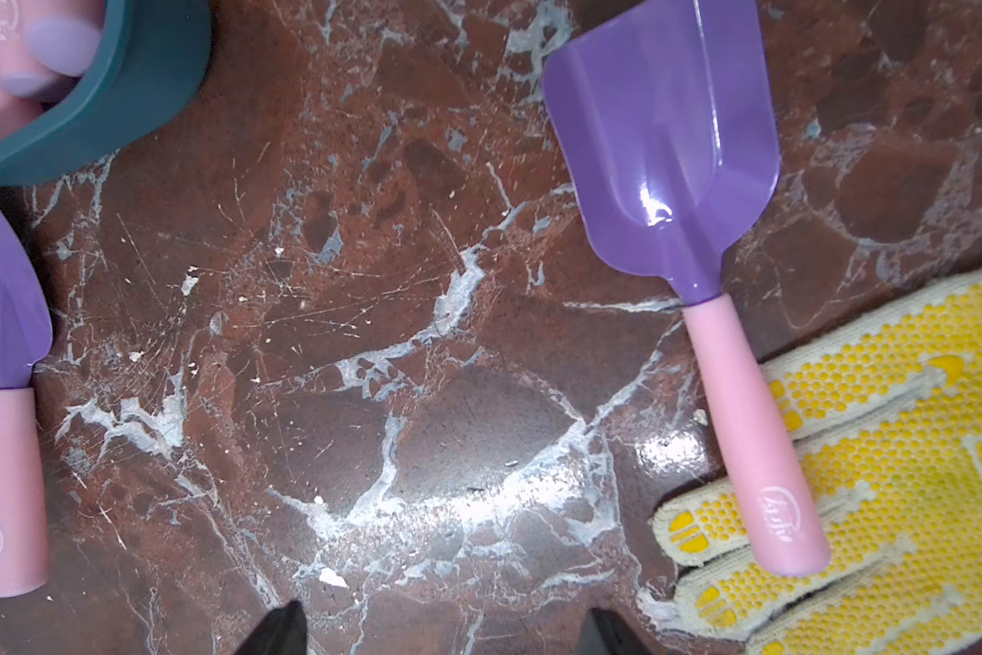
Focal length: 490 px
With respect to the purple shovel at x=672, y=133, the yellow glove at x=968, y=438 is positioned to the right in the frame.
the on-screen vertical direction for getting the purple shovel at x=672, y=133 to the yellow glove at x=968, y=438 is down
